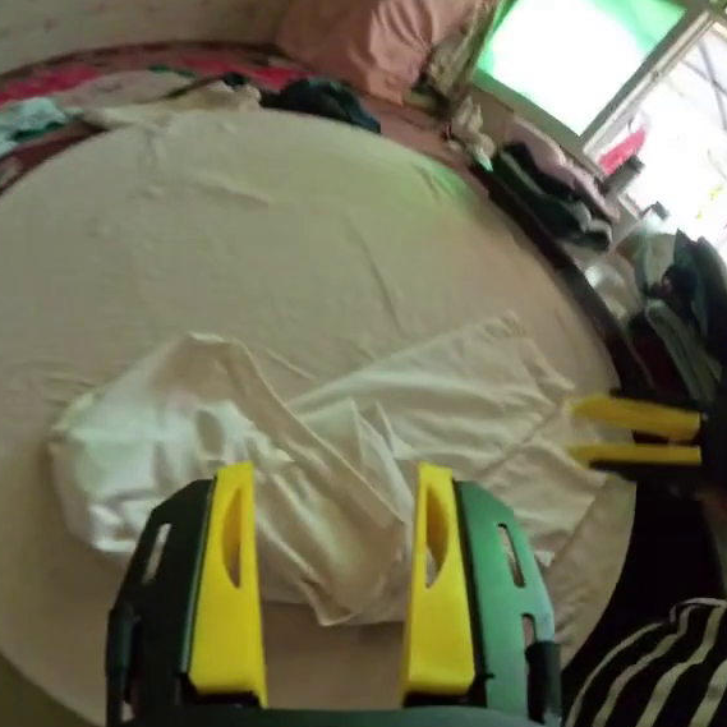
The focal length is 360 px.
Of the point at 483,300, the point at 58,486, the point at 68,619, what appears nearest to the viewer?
the point at 68,619

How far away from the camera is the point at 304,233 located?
491mm

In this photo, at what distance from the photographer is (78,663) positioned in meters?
0.133

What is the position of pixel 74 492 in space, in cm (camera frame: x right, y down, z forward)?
(-20.4, 7.7, 19.0)

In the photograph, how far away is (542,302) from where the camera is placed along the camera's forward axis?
0.684 meters

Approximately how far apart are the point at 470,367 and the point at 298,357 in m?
0.227

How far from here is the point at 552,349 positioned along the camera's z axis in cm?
59.4

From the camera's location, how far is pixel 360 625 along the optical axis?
231 mm

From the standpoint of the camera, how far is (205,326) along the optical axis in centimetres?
33.8

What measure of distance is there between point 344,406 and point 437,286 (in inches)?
11.29

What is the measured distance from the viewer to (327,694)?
0.189 metres

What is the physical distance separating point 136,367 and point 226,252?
0.192 meters

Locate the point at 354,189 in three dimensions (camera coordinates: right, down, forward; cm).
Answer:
(-1.1, -31.3, 62.7)

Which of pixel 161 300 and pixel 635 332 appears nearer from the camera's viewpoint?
pixel 161 300

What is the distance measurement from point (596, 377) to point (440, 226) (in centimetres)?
40.7

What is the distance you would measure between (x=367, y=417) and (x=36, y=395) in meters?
0.307

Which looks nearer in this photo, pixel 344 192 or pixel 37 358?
pixel 37 358

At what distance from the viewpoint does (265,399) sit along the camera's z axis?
30.1cm

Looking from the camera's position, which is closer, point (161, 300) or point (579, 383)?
point (161, 300)

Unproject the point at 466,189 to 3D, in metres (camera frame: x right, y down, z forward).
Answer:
(0.261, -0.453, 0.879)

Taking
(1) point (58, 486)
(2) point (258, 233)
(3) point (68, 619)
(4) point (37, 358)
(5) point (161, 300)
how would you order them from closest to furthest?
(3) point (68, 619) → (1) point (58, 486) → (4) point (37, 358) → (5) point (161, 300) → (2) point (258, 233)

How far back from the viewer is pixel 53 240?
333 mm

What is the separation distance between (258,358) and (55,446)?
0.197 m
